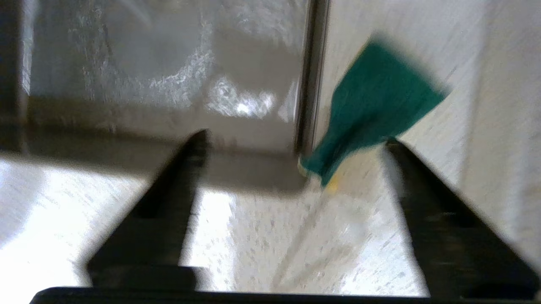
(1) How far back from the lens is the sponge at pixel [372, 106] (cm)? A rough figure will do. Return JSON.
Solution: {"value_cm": 19}
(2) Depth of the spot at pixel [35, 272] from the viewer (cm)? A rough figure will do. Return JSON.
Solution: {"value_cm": 23}
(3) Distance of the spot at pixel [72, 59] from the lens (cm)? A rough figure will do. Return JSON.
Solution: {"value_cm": 22}
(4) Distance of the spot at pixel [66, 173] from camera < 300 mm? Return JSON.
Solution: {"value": true}
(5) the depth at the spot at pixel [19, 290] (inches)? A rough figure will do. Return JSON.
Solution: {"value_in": 9}
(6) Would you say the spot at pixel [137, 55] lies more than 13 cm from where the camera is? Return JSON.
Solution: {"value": true}
